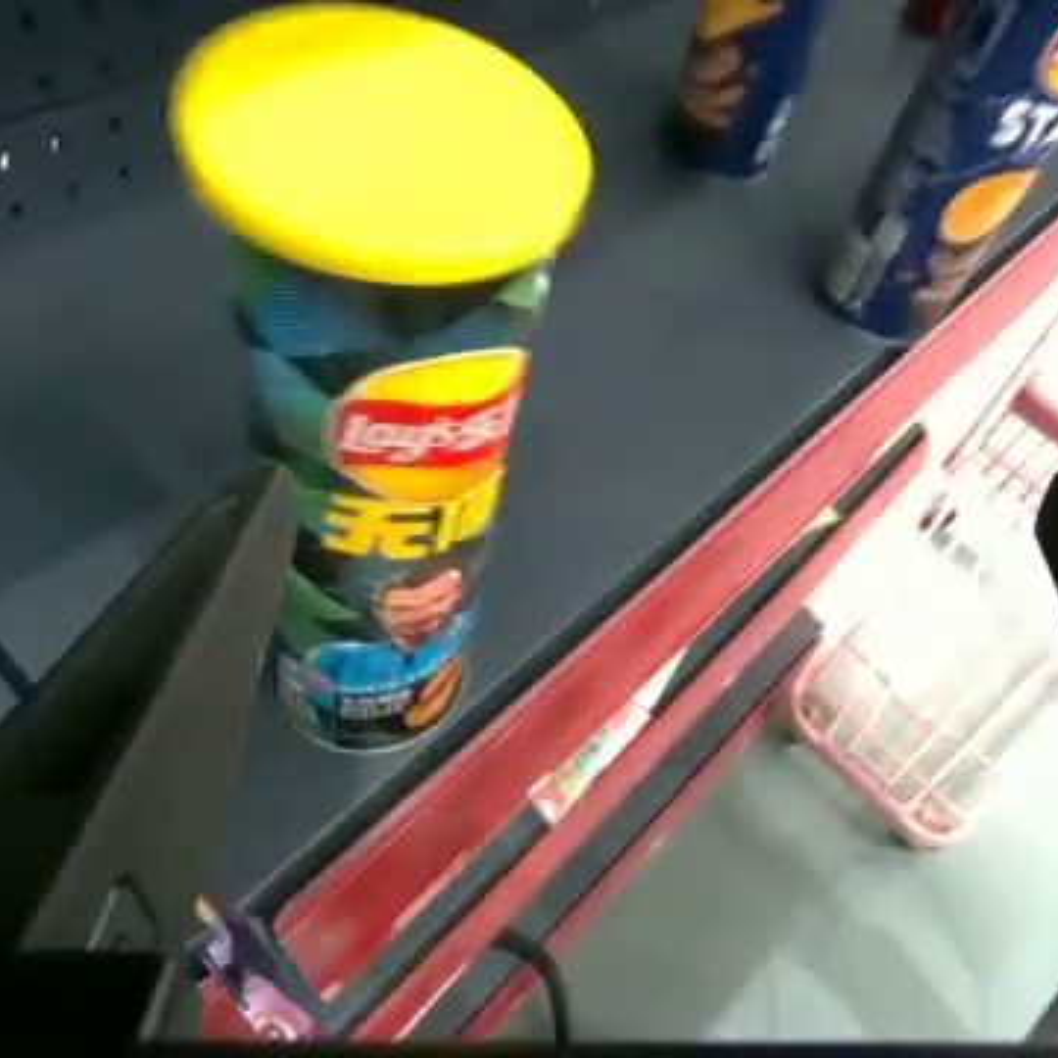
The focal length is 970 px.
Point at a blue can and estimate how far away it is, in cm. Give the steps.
Pixel: (736, 77)
Opposite edges: (685, 63), (795, 95)
Size in pixels = √((795 − 685)² + (95 − 63)²) = 115 px
Real size ≈ 5.9 cm
Distance from the camera = focal length × real size / size in pixels = 970 × 5.9 / 115 = 49.8 cm
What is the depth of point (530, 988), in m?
1.14
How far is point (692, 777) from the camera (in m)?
1.31
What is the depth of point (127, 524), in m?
0.35
